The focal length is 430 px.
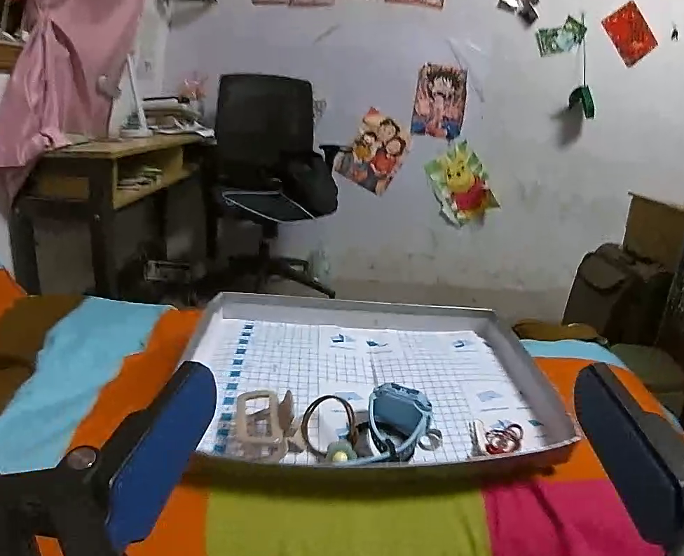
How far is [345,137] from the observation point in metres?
2.033

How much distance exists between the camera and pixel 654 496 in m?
0.060

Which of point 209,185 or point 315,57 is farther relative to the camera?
point 315,57

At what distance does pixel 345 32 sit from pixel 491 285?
5.113ft

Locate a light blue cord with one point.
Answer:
(376, 435)

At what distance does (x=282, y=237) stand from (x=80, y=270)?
3.756 ft

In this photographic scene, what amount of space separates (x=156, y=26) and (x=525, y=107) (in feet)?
6.315

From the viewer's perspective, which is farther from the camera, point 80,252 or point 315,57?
point 315,57

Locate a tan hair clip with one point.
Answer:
[259, 420]

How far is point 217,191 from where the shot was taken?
1575 mm

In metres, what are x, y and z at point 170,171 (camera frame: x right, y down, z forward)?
(-0.612, -0.360, 1.408)

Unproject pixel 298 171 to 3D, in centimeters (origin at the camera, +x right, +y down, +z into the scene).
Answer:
(-17.0, -39.8, 159.5)

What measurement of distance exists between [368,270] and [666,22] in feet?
7.927

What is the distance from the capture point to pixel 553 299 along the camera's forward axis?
2.315m

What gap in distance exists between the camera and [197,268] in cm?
208.3

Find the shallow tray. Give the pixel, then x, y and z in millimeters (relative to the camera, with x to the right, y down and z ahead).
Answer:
(426, 374), at (88, 104, 448)

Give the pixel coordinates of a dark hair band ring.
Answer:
(330, 418)

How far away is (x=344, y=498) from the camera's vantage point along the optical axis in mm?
309

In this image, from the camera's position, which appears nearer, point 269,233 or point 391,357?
point 391,357

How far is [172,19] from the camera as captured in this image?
1.799m

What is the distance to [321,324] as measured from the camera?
0.524 m
